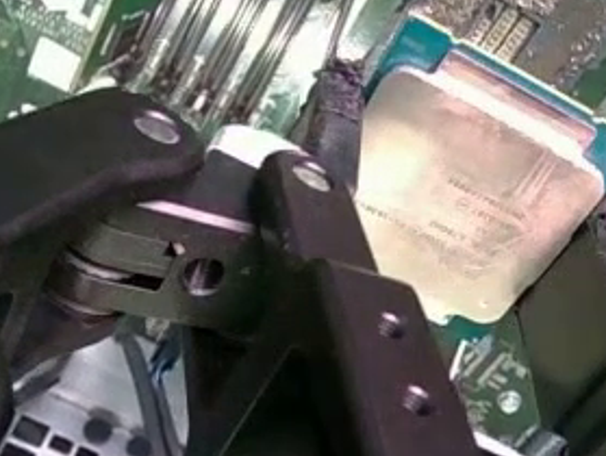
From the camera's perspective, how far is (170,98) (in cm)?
23.3

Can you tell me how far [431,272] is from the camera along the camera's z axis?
15.3cm

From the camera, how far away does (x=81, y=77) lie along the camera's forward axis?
0.20 meters

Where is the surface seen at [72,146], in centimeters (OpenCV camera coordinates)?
(-2.4, -0.9, 9.6)

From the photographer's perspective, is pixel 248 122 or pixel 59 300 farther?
pixel 248 122

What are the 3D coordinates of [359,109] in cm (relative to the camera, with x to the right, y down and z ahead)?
(0.9, -1.9, 13.6)

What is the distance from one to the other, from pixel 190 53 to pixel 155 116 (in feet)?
0.40

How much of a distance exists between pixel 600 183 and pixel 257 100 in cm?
11.5

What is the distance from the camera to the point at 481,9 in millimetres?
211

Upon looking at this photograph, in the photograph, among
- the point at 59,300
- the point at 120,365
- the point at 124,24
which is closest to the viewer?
the point at 59,300

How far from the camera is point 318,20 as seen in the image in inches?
8.64

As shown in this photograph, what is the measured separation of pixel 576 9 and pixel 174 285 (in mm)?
145

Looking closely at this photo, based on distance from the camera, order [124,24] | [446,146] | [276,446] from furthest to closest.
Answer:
[124,24]
[446,146]
[276,446]

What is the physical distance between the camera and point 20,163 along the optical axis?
0.293ft

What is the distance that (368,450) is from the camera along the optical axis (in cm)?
7.0

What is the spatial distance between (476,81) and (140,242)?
0.209 feet

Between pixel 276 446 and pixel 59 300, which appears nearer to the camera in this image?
pixel 276 446

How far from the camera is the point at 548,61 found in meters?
0.21

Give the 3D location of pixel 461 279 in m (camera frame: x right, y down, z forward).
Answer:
(0.029, 0.009, 0.153)

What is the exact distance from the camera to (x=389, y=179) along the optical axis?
144 mm

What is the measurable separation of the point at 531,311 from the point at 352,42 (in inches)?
3.87

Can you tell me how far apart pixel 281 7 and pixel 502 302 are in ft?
0.34

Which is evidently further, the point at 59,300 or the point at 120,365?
the point at 120,365
